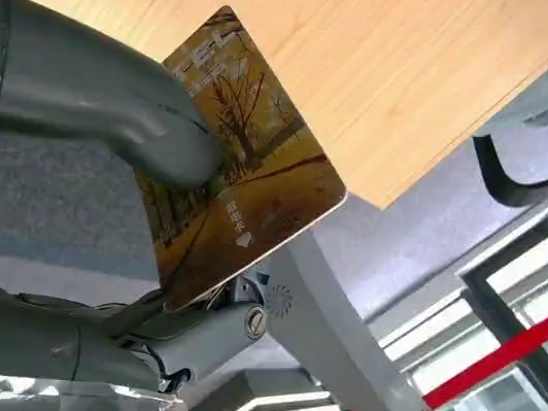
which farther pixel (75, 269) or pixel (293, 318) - pixel (75, 269)
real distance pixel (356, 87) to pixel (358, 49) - 0.04 meters
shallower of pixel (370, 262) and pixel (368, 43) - pixel (368, 43)
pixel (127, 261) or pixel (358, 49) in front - pixel (358, 49)
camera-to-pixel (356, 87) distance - 0.38 meters
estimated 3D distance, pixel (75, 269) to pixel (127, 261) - 0.18 meters
